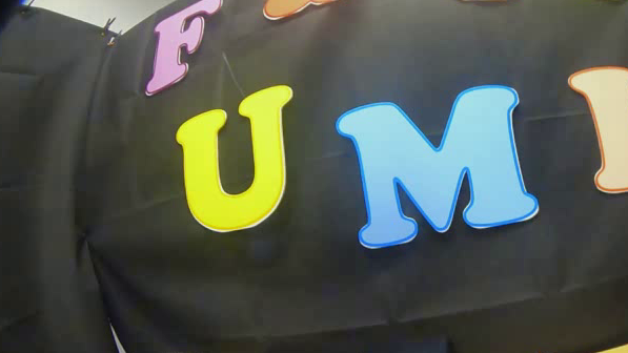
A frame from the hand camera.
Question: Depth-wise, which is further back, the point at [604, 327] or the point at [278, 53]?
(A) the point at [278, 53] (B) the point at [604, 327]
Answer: A

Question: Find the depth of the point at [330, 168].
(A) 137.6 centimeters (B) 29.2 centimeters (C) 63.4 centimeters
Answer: C

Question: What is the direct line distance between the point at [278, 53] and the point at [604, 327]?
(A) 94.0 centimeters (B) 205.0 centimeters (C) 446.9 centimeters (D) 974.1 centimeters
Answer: A

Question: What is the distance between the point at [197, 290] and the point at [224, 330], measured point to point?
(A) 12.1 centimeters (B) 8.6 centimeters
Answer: A

